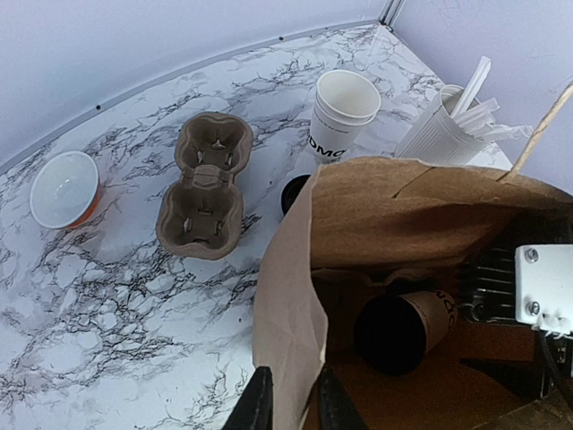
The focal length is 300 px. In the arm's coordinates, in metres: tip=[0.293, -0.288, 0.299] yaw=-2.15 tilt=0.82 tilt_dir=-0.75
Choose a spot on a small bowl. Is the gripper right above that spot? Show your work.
Small bowl: at (64, 194)
Going straight down, the gripper lands at: (294, 378)
Gap right in the image ~ -0.295 m
Gap up in the image ~ 0.187 m
Image right, in the arm's axes = (cos(yaw), sin(yaw)) = (cos(-2.15), sin(-2.15)) = (-0.547, -0.837)
Image up, in the arm's axes = (-sin(yaw), cos(yaw)) = (0.837, -0.547)
Move = gap right * image right + gap up * image up = -0.295 * (-0.547, -0.837) + 0.187 * (0.837, -0.547) = (0.318, 0.145) m
Goal = tip + move = (0.293, -0.288) + (0.318, 0.145) = (0.611, -0.143) m
Length of the move = sqrt(0.318**2 + 0.145**2) = 0.349 m
Lined up (within 0.02 m)? 0.349 >= 0.02, so no
